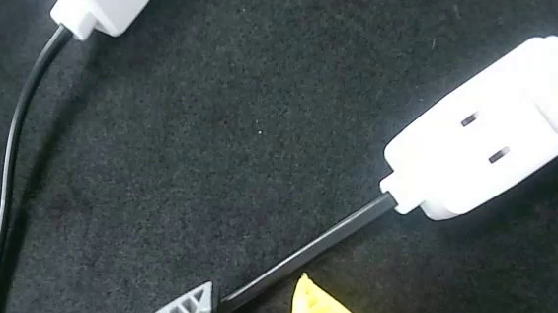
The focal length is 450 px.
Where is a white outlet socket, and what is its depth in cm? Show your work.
Location: (477, 157)
Edge pixels: (456, 88), (520, 181)
Apparent size = √((520 − 456)² + (181 − 88)²) = 113 px
True size ≈ 3.0 cm
Distance from the camera = focal length × true size / apparent size = 450 × 3.0 / 113 = 11.9 cm
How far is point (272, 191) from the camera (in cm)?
14.0
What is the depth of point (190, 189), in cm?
14.1
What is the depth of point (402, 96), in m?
0.141
